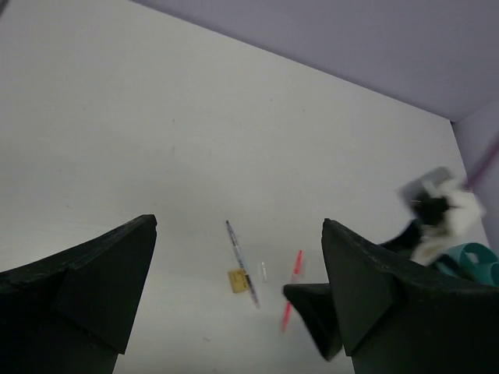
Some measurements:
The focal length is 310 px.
[INFO] TCP to the grey pen along tool axis: 6.3 in.
[INFO] side shift to align with the grey pen: 0.6 in to the left.
